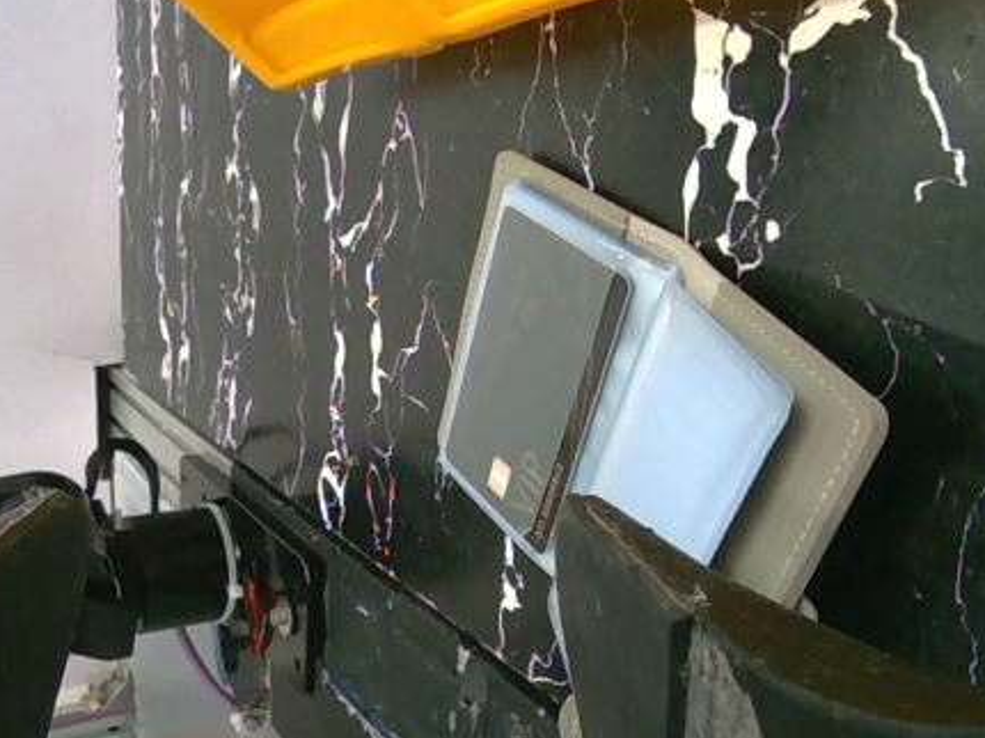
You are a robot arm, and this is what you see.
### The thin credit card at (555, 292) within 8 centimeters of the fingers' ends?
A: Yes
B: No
B

